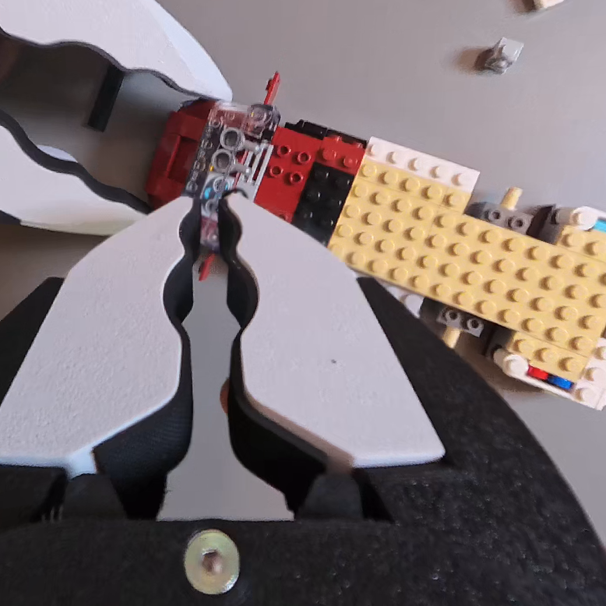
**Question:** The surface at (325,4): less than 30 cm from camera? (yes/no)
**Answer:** Yes.

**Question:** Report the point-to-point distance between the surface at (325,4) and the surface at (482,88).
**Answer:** Around 7.2 cm.

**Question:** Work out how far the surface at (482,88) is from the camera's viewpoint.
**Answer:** Around 19.1 cm.

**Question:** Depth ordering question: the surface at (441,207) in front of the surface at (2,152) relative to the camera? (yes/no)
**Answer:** No.

